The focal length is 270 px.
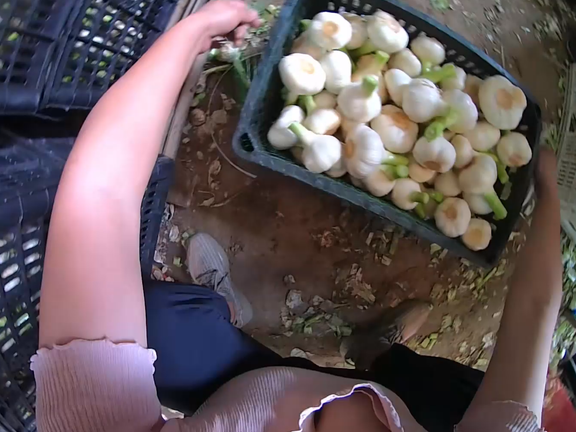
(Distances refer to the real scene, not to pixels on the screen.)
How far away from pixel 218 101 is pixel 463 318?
851mm

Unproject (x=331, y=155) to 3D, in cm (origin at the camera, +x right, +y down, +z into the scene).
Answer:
(5.2, -7.1, 30.8)

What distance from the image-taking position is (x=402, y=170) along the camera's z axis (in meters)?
0.314

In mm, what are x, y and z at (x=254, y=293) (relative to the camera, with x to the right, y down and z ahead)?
(-78, 185, 618)

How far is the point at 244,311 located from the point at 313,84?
50.3cm

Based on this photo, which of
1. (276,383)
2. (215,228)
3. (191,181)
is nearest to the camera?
(276,383)

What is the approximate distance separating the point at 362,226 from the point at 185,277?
45.3cm

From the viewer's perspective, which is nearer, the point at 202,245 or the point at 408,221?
the point at 408,221

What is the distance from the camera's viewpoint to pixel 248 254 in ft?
1.929

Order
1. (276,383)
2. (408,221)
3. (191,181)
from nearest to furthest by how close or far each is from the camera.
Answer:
(276,383), (408,221), (191,181)

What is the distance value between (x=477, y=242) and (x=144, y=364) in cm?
41.7

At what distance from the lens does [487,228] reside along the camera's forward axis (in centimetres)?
31.6

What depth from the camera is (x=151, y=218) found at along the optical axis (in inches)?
18.01

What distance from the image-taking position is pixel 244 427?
0.496ft

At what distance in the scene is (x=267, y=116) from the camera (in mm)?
354

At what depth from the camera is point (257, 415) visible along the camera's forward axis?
171 mm

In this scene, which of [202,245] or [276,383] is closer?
[276,383]

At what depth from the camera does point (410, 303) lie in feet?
1.948

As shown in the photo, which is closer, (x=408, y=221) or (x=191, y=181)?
(x=408, y=221)

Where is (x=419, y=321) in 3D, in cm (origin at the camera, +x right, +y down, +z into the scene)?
(32.7, 25.5, 56.1)

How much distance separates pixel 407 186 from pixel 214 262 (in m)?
0.413

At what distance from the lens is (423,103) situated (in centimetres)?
27.6

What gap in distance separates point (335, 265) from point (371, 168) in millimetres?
320
